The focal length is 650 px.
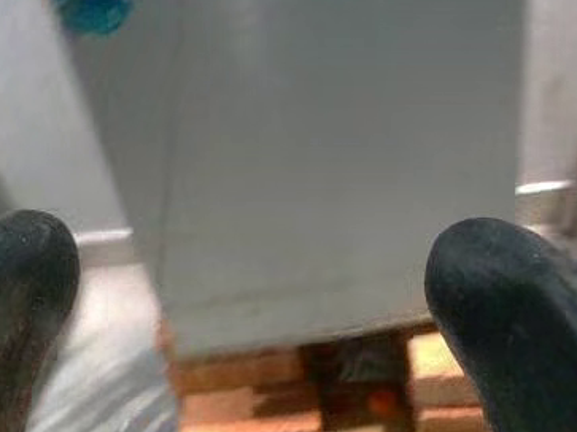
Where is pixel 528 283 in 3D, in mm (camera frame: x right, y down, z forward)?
(29, 8, 82)

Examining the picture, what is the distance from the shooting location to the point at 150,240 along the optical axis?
0.773m

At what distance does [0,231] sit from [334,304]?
0.765 meters

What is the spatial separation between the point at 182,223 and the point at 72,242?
66.5 centimetres

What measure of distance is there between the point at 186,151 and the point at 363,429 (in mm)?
518

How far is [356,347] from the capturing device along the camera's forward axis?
1.073 m

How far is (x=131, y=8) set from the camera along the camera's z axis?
0.593m

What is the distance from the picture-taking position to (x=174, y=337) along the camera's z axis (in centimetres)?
84.0

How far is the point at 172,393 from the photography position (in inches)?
42.05

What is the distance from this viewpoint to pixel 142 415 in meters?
1.038

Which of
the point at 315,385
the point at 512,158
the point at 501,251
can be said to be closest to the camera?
the point at 501,251

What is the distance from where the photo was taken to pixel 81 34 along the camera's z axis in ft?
1.986

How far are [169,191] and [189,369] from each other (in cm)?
33.5

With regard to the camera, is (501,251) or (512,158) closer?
(501,251)

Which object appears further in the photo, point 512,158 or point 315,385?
point 315,385

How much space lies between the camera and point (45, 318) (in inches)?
3.45

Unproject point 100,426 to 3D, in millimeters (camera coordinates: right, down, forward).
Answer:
(-304, 343, 1028)

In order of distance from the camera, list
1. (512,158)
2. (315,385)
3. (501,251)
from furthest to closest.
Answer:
(315,385)
(512,158)
(501,251)

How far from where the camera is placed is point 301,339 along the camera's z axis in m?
0.857

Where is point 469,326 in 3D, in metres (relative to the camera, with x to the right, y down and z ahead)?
(0.025, 0.016, 0.095)

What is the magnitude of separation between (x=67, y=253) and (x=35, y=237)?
11 millimetres
